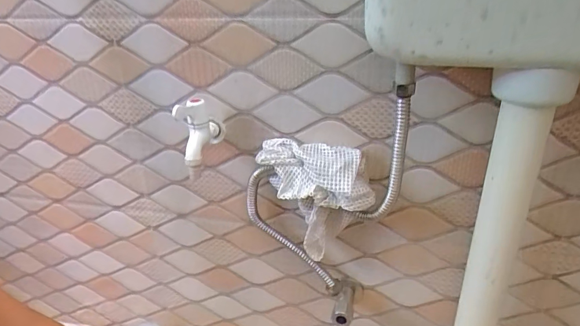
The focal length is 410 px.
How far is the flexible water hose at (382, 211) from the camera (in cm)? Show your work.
Endpoints: (414, 83), (300, 258)
Actual span ≈ 27.7 cm
Span in the image = √((414 − 300)² + (258 − 83)²) = 209 px
Depth = focal length × actual span ÷ span in the image = 410 × 27.7 ÷ 209 = 54.3 cm
